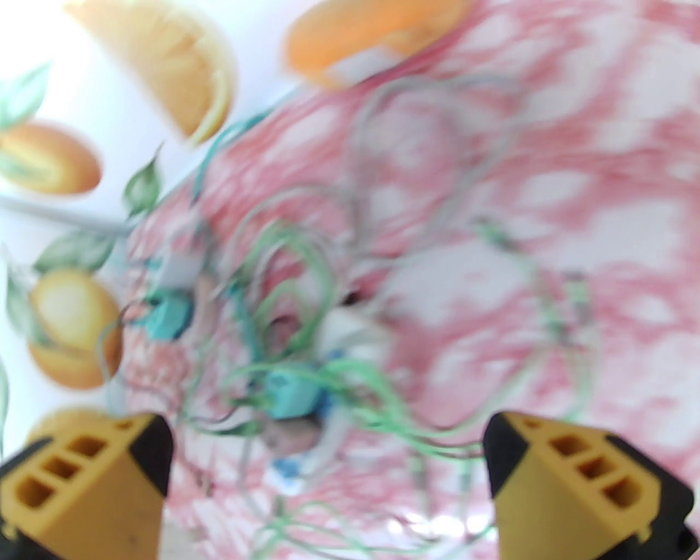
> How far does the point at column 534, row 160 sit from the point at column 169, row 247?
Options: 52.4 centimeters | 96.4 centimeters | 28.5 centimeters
52.4 centimeters
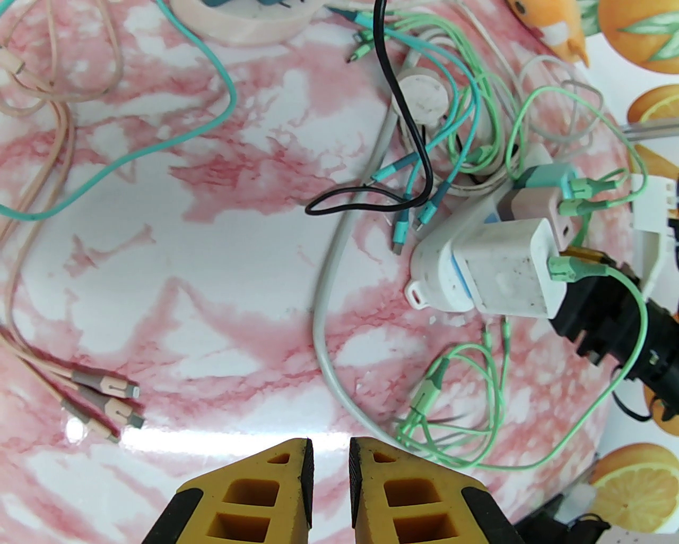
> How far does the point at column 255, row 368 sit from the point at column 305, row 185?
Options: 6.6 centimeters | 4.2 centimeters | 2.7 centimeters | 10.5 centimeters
10.5 centimeters
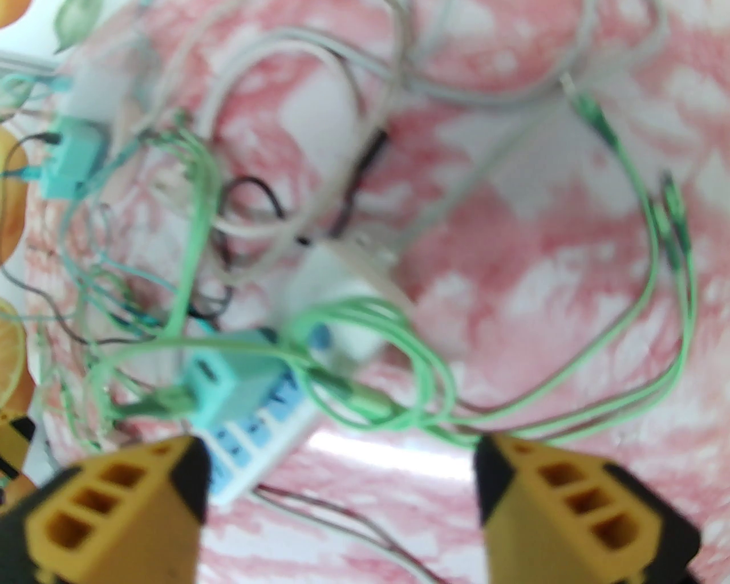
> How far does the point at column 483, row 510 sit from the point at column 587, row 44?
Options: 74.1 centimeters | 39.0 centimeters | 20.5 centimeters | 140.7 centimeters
20.5 centimeters
